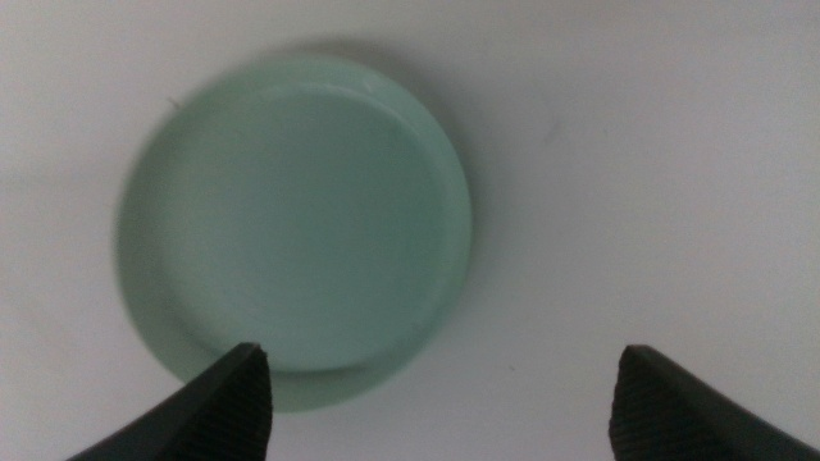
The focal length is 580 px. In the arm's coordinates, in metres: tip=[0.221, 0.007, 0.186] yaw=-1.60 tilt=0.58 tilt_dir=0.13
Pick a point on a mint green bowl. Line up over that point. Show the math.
Mint green bowl: at (295, 241)
Where the gripper would land: (458, 375)
Error right in the image ≈ -0.085 m
Error up in the image ≈ 0.070 m
Image right, in the arm's axes = (cos(yaw), sin(yaw)) = (cos(-1.60), sin(-1.60)) = (-0.029, -1.000)
Image up, in the arm's axes = (-sin(yaw), cos(yaw)) = (1.000, -0.029)
Move = error right × image right + error up × image up = -0.085 × (-0.029, -1.000) + 0.070 × (1.000, -0.029) = (0.072, 0.083) m
Target = tip + move = (0.221, 0.007) + (0.072, 0.083) = (0.293, 0.090) m
Distance to move = √(0.072² + 0.083²) = 0.110 m
Lined up already (within 0.02 m)? 0.110 ≥ 0.02, so no
